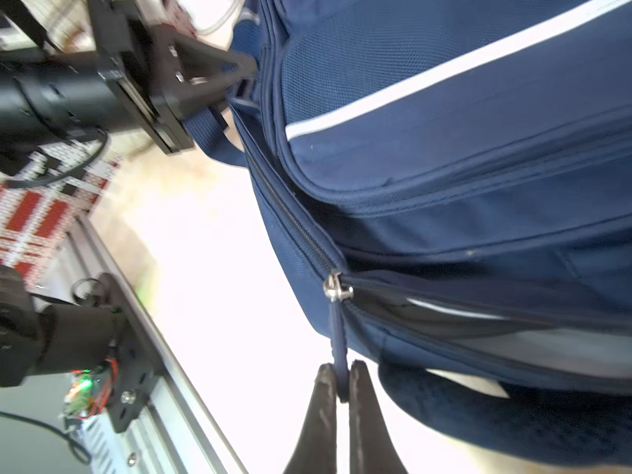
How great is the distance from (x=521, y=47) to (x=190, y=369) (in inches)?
12.76

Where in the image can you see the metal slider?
[338,286]

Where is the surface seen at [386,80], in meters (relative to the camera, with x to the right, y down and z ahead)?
(0.034, -0.068, 0.122)

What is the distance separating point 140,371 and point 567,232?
355 millimetres

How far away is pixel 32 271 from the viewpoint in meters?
0.520

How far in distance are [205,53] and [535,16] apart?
236 millimetres

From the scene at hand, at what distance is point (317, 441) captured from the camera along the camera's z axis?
0.214 ft

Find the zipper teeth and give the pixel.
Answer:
(286, 213)

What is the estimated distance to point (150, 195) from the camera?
0.424m

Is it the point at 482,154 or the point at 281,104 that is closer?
the point at 482,154

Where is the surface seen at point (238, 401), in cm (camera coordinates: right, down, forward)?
(-6.3, 12.8, 22.7)

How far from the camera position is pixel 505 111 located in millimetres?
96

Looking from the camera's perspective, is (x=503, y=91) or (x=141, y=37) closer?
(x=503, y=91)

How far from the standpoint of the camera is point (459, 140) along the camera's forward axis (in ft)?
0.335

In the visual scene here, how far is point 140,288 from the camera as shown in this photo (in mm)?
357

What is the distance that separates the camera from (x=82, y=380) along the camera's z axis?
0.972 feet

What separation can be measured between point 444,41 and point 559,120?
0.057 meters

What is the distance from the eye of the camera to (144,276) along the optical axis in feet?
1.182

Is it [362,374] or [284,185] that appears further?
[284,185]
